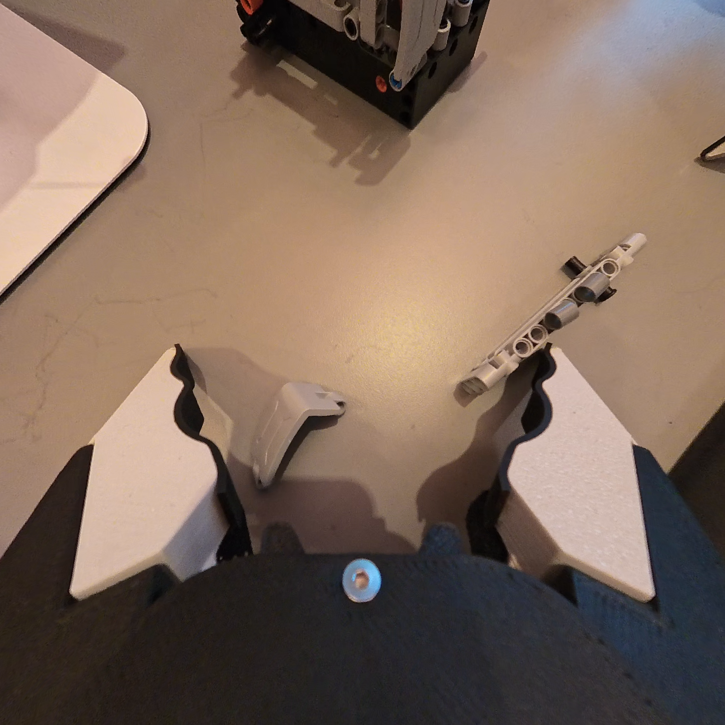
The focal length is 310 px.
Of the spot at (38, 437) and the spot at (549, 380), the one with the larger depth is the spot at (38, 437).
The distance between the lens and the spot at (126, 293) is 145 mm.
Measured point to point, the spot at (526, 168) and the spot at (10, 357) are 256 mm apart.
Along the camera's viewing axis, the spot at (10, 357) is 140 mm out.
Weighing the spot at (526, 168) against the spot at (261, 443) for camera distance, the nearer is the spot at (261, 443).
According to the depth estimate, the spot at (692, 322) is 141 mm from the camera.
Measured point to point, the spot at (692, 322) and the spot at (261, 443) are 196 mm apart.
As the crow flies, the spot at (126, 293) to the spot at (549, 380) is 178 mm.
